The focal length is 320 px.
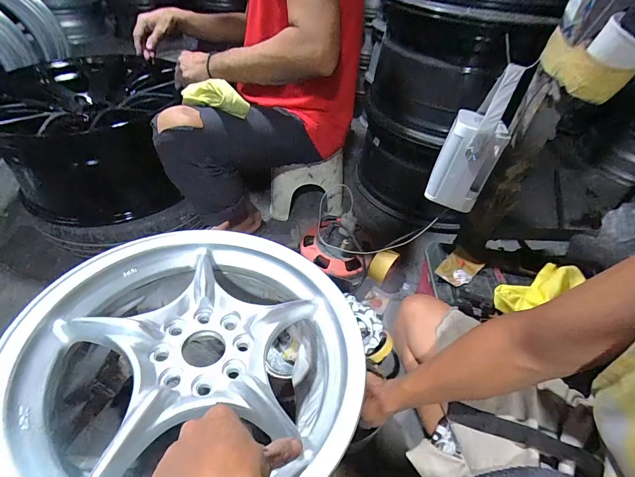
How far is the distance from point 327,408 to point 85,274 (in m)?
0.37

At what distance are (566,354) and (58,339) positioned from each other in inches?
22.37

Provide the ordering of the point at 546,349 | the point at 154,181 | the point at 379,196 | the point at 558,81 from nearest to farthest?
the point at 546,349 < the point at 558,81 < the point at 154,181 < the point at 379,196

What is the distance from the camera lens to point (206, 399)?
1.182 ft

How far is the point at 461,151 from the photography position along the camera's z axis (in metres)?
0.59

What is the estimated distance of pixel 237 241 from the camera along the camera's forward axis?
55.2cm

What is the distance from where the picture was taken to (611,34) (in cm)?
44.9

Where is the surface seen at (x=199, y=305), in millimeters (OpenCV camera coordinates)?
(-167, 95, 453)

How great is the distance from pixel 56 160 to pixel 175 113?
0.36m

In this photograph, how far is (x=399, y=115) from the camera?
85.1 centimetres

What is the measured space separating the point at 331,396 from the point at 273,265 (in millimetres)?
227

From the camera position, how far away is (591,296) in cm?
28.8

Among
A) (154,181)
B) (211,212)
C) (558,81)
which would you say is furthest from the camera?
(154,181)

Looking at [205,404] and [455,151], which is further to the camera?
[455,151]

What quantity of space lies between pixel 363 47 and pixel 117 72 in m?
1.02

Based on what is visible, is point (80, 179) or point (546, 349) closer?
point (546, 349)

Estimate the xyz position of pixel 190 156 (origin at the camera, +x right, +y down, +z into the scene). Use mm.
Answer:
(-236, -154, 598)

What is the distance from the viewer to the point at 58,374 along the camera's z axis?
39.2cm

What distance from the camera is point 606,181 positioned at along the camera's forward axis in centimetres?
110.3

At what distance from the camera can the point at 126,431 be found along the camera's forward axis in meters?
0.32

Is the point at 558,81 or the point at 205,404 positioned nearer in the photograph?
the point at 205,404

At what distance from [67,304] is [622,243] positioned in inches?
43.90

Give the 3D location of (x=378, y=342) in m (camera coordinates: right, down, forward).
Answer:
(0.137, 0.236, 0.725)
